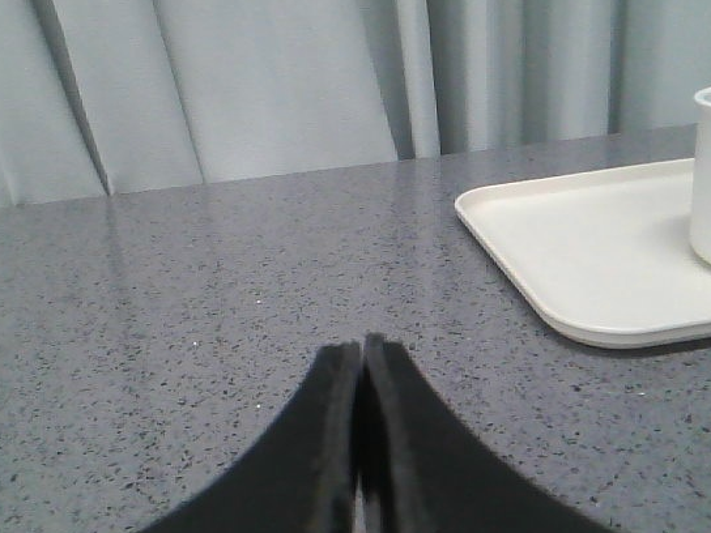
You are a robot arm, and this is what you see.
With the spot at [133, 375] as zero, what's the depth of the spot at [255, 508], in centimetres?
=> -23.6
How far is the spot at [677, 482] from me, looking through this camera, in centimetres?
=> 21.0
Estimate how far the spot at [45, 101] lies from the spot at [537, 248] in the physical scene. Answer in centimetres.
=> 42.8
